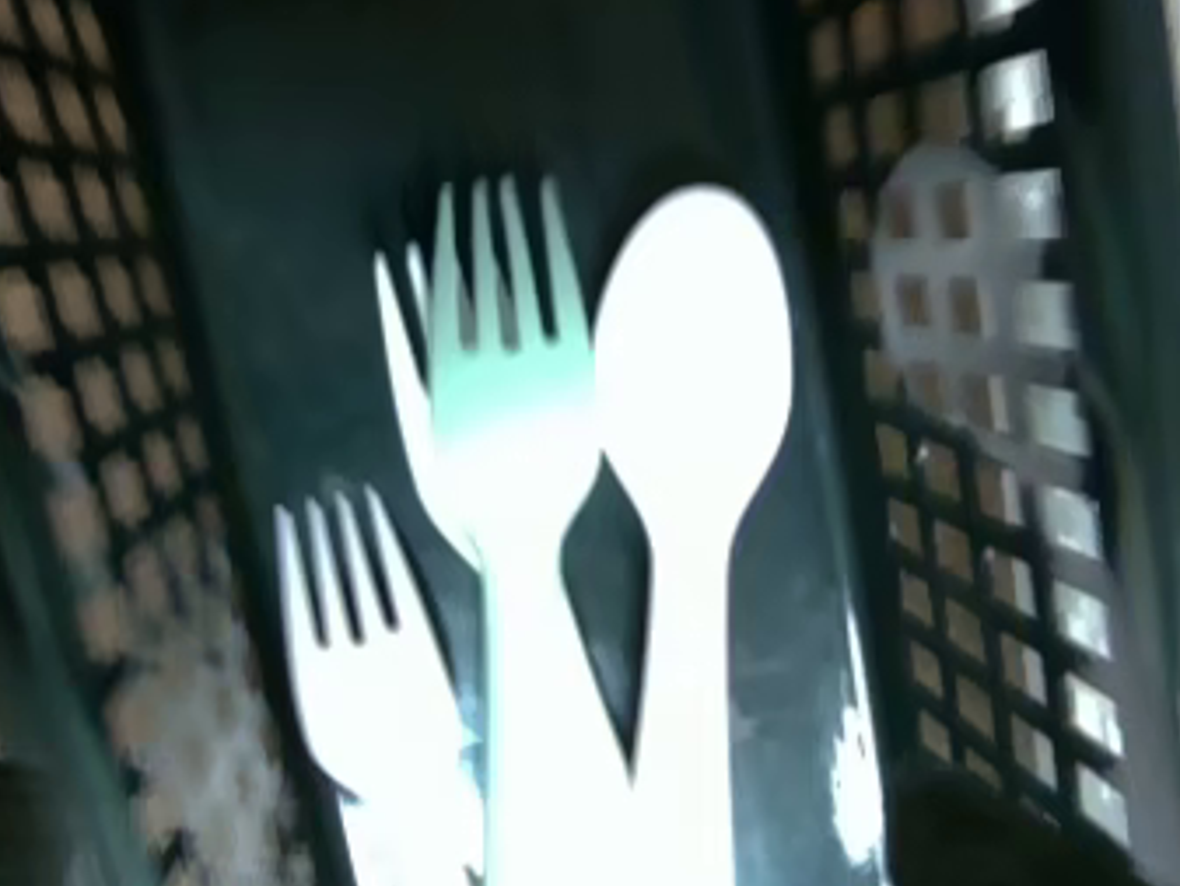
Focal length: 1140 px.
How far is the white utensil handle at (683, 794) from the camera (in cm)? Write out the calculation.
Real size ≈ 1.6 cm
Endpoints: (634, 796), (729, 794)
Size in the image = √((729 − 634)² + (796 − 794)²) = 95 px
Depth = focal length × real size / size in the image = 1140 × 1.6 / 95 = 19.2 cm
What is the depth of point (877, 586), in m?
0.19
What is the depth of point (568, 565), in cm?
19.8
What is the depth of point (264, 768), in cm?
18.3
